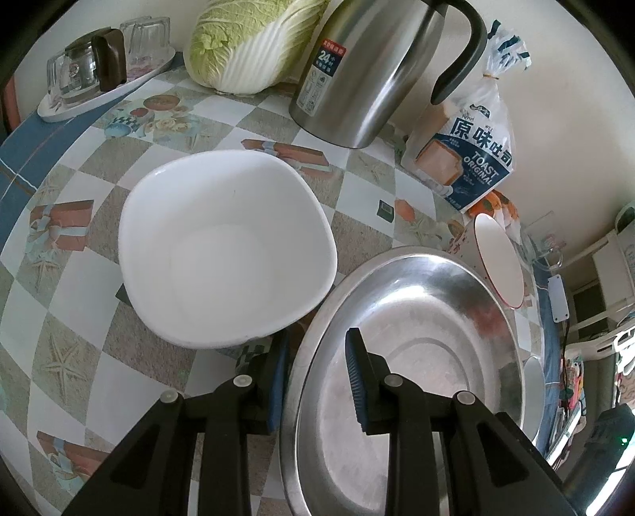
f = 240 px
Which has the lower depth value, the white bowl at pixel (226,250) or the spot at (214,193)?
The spot at (214,193) is the nearer one.
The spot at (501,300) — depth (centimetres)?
Close to 18.1 centimetres.
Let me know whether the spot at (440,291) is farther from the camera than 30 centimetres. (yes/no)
no
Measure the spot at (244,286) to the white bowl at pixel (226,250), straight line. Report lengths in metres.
They're about 0.031 metres apart.
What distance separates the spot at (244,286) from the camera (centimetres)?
Maybe 16.7 centimetres.
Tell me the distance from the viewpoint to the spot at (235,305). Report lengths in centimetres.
About 16.0 centimetres.
